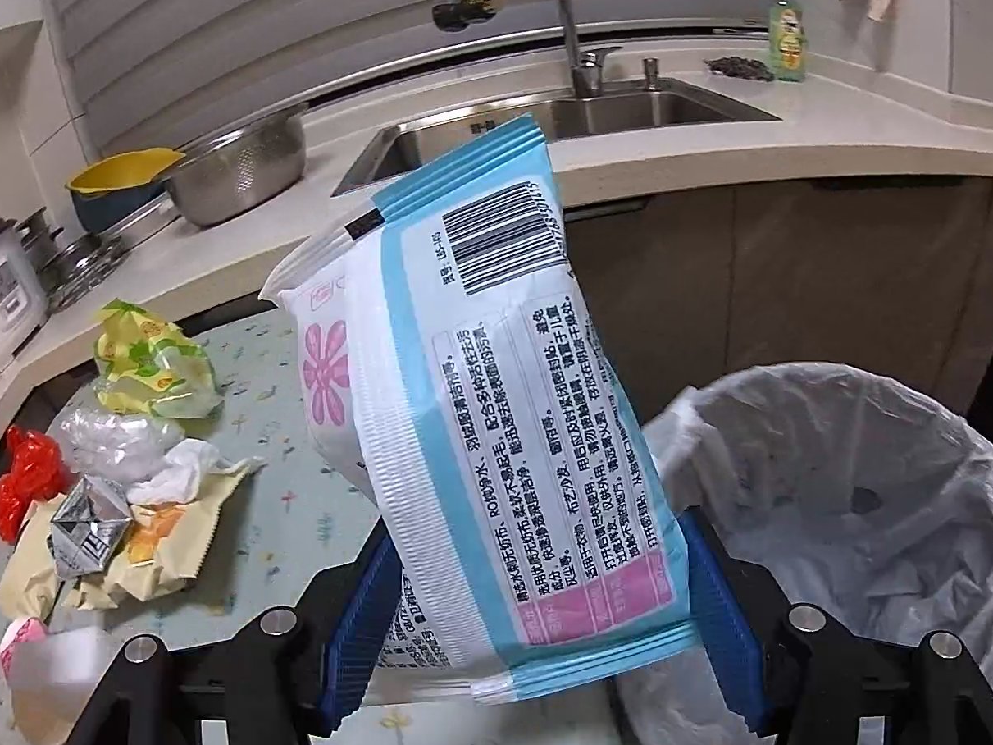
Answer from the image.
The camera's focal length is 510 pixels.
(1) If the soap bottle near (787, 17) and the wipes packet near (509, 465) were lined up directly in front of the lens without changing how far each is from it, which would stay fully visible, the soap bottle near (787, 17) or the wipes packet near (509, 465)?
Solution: The wipes packet.
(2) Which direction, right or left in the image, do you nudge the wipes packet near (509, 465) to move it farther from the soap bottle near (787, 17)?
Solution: Left.
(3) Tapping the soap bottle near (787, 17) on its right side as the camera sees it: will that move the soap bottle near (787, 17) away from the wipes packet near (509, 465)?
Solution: No.
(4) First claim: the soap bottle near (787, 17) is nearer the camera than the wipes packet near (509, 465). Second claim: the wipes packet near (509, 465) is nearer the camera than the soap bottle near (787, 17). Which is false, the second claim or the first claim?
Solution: The first claim.
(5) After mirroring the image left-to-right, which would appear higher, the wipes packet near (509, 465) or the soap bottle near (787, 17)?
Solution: The soap bottle.
